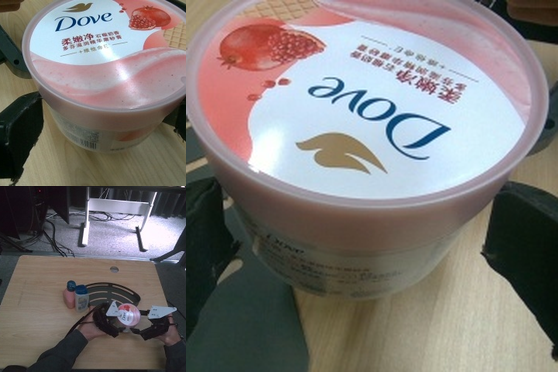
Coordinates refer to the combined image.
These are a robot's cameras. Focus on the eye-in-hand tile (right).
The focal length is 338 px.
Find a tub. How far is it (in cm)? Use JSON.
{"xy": [361, 155], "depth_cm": 6.4}
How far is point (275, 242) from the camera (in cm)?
8.0
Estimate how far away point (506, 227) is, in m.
0.085
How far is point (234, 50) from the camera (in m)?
0.080
